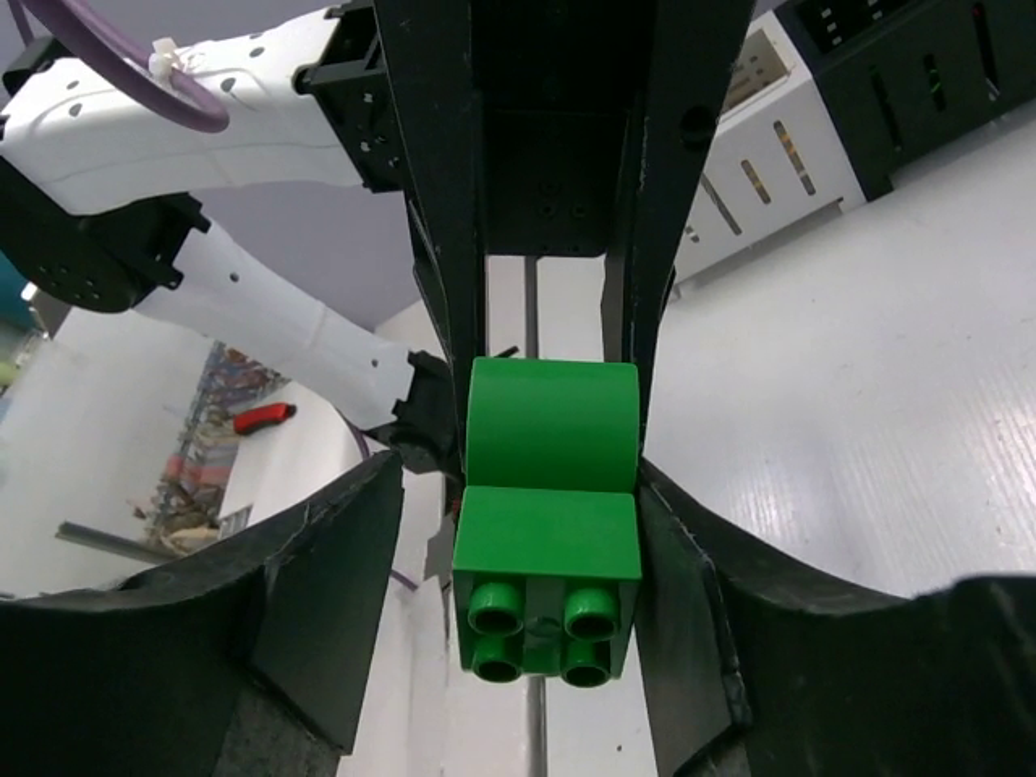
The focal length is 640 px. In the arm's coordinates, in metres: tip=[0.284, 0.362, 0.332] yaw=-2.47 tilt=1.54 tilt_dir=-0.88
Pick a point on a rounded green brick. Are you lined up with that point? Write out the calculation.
Rounded green brick: pixel (552, 424)
Spot straight below the gripper: (872, 696)
Offset right in the picture ≈ 0.027 m (as if seen from straight overhead; perspective puts the point's pixel left of the landing spot)
Offset up in the picture ≈ -0.010 m (as if seen from straight overhead; perspective puts the point's pixel above the landing spot)
Picture right, in the arm's axes = (cos(yaw), sin(yaw)) = (cos(-2.47), sin(-2.47)) = (-0.783, -0.622)
Picture up, in the arm's axes = (-sin(yaw), cos(yaw)) = (0.622, -0.783)
Move = offset right × picture right + offset up × picture up = 0.027 × (-0.783, -0.622) + (-0.010) × (0.622, -0.783) = (-0.027, -0.009) m
New position = tip + move = (0.284, 0.362) + (-0.027, -0.009) = (0.257, 0.353) m
Distance to move = √((-0.027)² + (-0.009)²) = 0.028 m
Lined up (within 0.02 m)? 0.028 ≥ 0.02, so no
